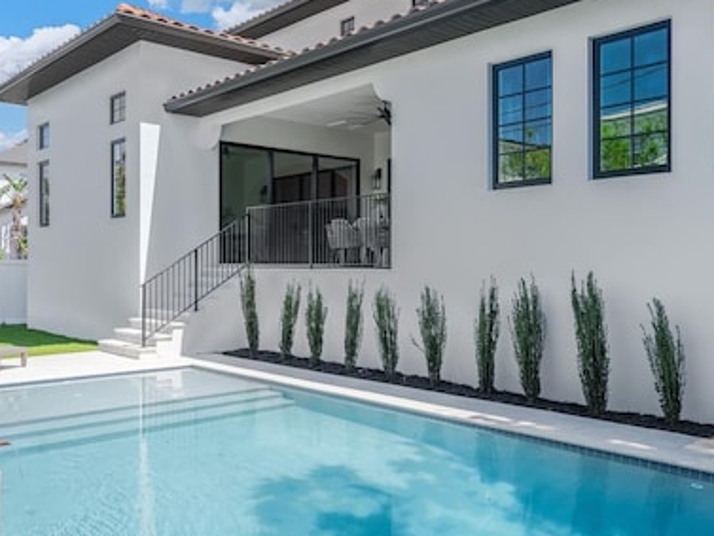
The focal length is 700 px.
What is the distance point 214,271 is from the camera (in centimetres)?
1447

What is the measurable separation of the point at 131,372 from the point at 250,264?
314 centimetres

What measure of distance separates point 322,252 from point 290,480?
7.17m

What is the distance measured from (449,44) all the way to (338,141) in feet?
23.7

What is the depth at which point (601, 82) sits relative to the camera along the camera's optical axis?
807cm

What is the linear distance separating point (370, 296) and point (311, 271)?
1479 mm

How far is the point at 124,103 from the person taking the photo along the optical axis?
47.3 feet

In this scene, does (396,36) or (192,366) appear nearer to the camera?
(396,36)

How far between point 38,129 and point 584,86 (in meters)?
14.9

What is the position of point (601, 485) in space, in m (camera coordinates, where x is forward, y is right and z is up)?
(5.90, 2.03, -1.80)

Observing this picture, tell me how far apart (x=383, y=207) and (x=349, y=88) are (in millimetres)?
2048

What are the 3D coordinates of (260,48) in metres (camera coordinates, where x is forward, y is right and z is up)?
(14.70, -2.06, 4.70)

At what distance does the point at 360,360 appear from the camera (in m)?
11.5

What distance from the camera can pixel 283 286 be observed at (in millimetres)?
12939

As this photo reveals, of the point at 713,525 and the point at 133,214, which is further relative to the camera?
the point at 133,214

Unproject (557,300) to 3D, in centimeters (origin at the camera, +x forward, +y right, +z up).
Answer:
(854, 246, -39)

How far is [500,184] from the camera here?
916 cm

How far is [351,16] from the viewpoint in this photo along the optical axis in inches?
659

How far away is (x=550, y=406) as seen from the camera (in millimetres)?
8461

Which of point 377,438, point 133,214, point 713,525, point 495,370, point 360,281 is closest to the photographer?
point 713,525

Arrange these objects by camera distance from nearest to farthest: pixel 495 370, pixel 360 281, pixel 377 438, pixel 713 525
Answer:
pixel 713 525 < pixel 377 438 < pixel 495 370 < pixel 360 281

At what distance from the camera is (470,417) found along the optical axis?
7.96 meters
